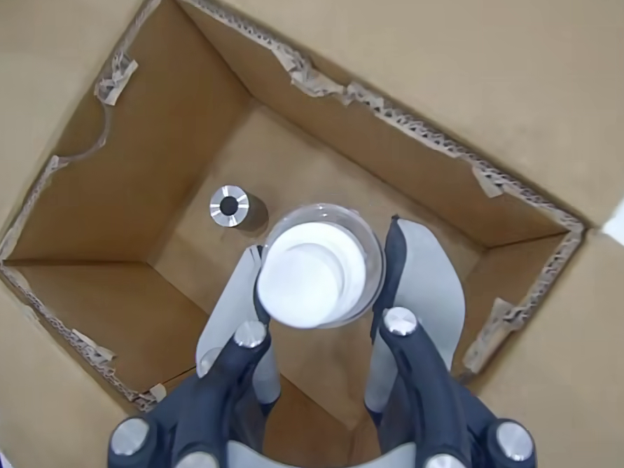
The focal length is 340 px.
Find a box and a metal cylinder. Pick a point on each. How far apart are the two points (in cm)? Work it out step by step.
Box: pixel (442, 60), depth ≈ 16.9 cm
Metal cylinder: pixel (233, 209), depth ≈ 31.0 cm
Gap across the image ≈ 16.2 cm
Depth gap = 31.0 - 16.9 = 14.1 cm
Distance = √(gap across the image² + depth gap²) = √(16.2² + 14.1²) = 21.5 cm
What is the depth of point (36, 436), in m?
0.208
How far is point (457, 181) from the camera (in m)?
0.204
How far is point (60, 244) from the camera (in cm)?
25.8
